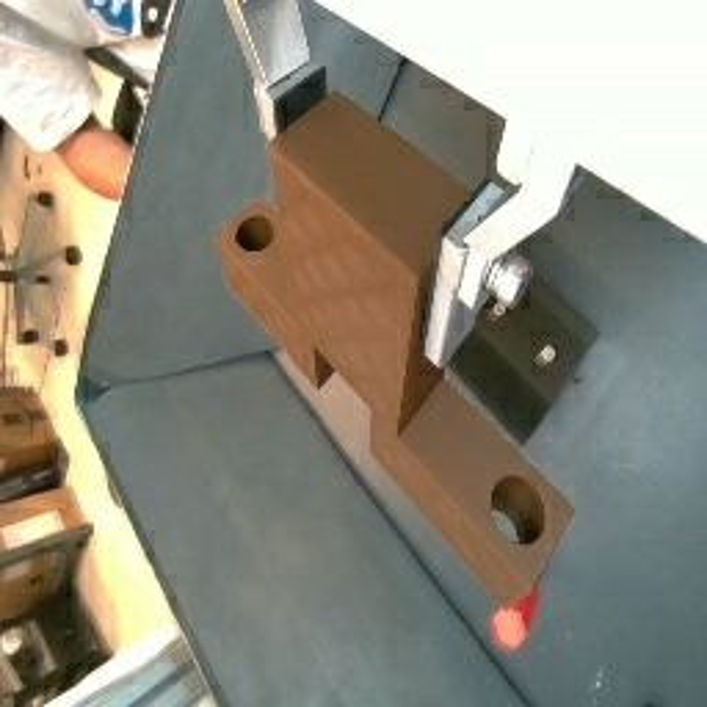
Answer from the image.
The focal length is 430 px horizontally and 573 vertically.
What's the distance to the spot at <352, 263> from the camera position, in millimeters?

Looks like 129 millimeters.

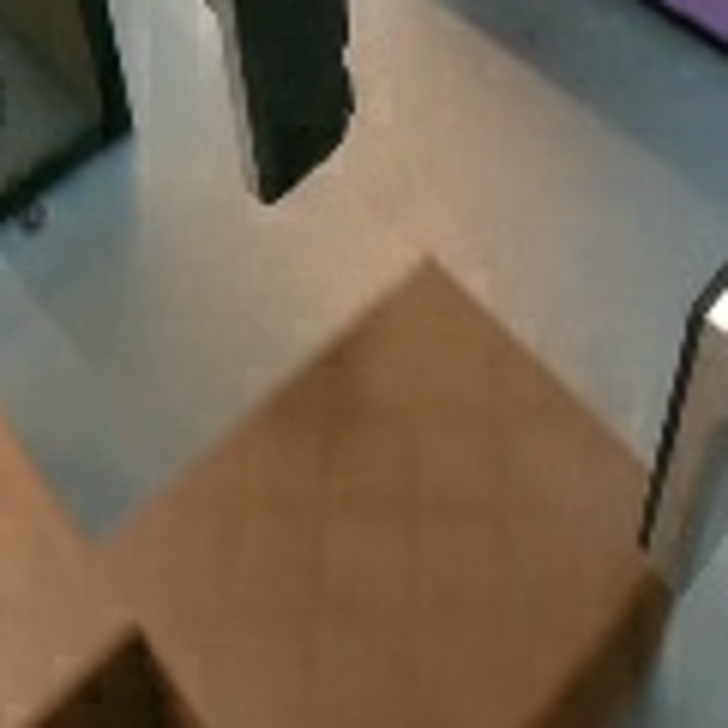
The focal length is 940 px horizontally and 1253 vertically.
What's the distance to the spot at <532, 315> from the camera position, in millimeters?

Looks like 202 millimeters.

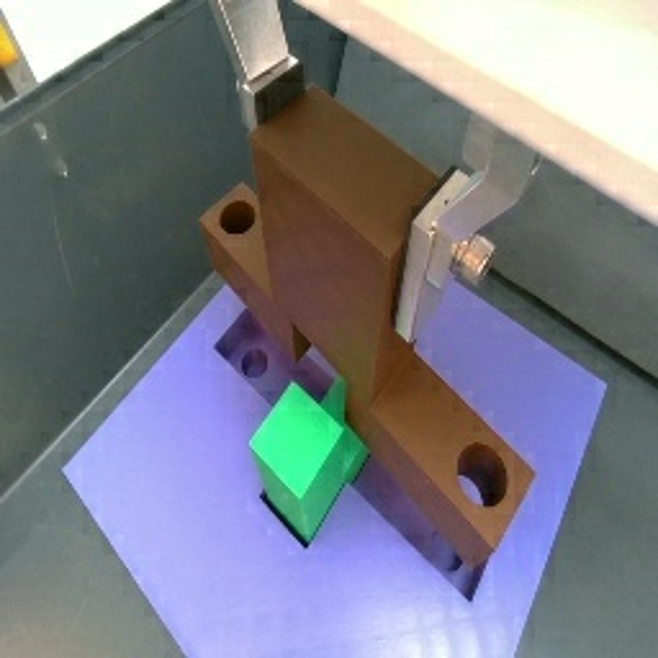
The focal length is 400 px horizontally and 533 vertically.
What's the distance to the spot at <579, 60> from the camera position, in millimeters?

Looks like 61 millimeters.

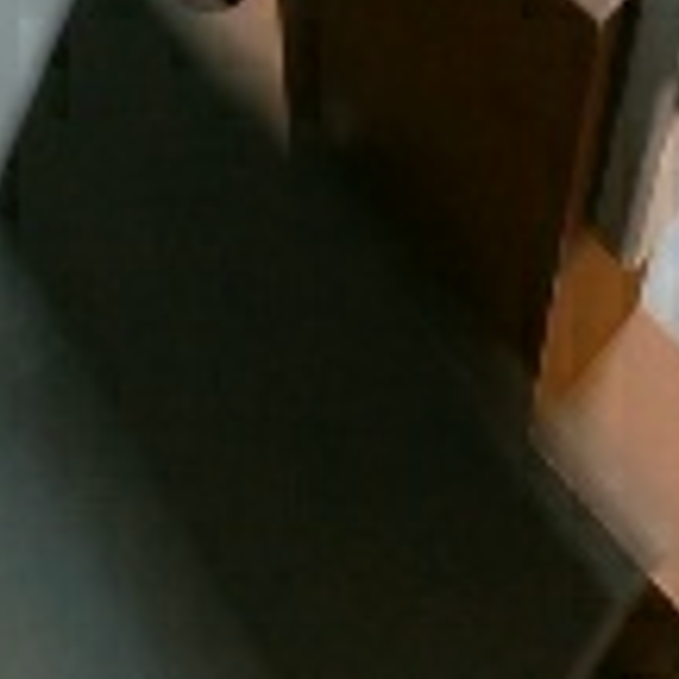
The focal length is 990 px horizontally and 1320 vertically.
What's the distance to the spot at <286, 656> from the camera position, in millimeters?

Looks like 143 millimeters.

